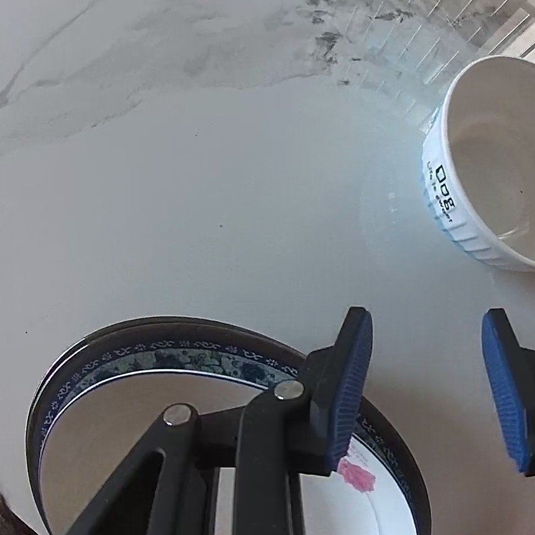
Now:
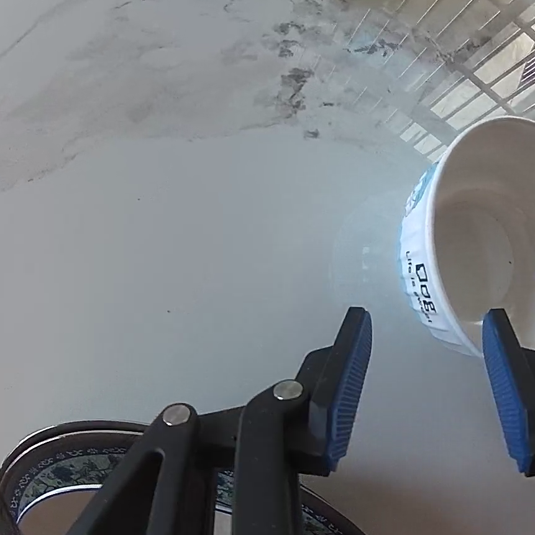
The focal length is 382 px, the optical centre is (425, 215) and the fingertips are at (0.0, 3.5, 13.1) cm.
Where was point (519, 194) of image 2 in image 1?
[524, 127]
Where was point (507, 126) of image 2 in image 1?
[506, 64]
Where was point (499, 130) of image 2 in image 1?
[498, 68]
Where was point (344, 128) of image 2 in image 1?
[371, 77]
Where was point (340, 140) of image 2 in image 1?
[367, 87]
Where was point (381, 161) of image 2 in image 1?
[404, 104]
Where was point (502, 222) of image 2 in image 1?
[511, 153]
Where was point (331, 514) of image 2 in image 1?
[365, 408]
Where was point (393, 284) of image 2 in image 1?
[416, 205]
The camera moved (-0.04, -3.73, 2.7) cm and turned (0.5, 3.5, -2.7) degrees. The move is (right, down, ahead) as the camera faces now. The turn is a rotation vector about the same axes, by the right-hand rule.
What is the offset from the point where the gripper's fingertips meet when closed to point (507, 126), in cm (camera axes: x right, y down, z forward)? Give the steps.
Same point in image 1: (506, 64)
Lens distortion: too large to triangulate
Depth ≈ 15.9 cm
Right of the camera ≈ 3.6 cm
Down from the camera ≈ -3.9 cm
From the fingertips = (right, down, depth) - fingertips = (3.6, -3.9, 15.9) - (0.0, 3.5, 13.1) = (3.6, -7.4, 2.8) cm
Would closing now pinch that exact spot? no
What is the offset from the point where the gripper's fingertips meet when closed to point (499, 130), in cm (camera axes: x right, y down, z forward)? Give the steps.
Same point in image 1: (498, 68)
Lens distortion: too large to triangulate
Depth ≈ 15.9 cm
Right of the camera ≈ 3.2 cm
Down from the camera ≈ -3.7 cm
From the fingertips = (right, down, depth) - fingertips = (3.2, -3.7, 15.9) - (0.0, 3.5, 13.1) = (3.2, -7.2, 2.8) cm
Would closing now pinch that exact spot? no
